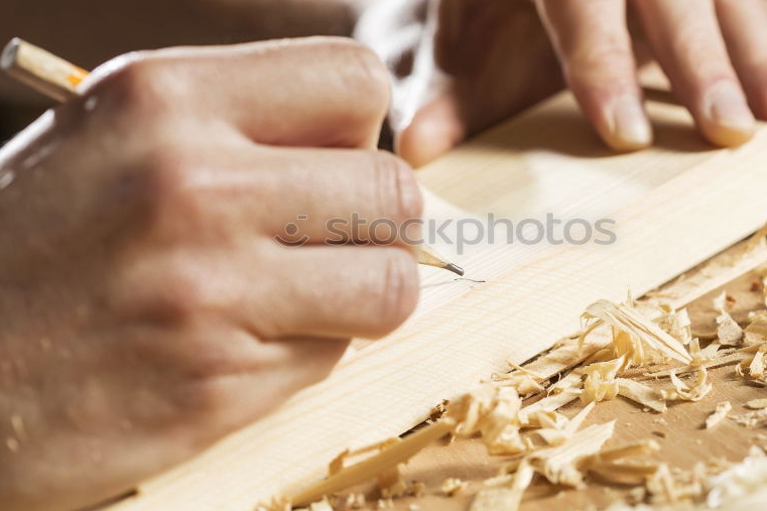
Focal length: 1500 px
Of the pencil and the spot at <480, 245>, the lower depth value goes to the pencil.
Of the spot at <689, 284> and the spot at <373, 83>, the lower depth value goes to the spot at <373, 83>.
Of the spot at <184, 152> and the wood shaving near <632, 334>, the lower depth value goes to the spot at <184, 152>.
The camera sees the wooden plank near <465, 313> at a depth of 0.48 metres.
